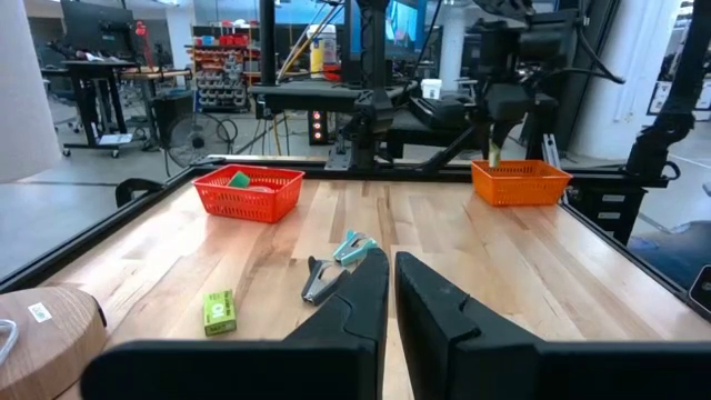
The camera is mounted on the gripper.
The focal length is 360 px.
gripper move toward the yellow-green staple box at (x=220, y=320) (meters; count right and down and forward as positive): [-0.137, 0.158, 0.175]
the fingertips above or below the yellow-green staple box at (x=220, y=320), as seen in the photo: above
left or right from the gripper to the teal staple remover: left
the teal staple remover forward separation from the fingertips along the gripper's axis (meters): 0.321
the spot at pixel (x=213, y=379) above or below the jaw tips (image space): below
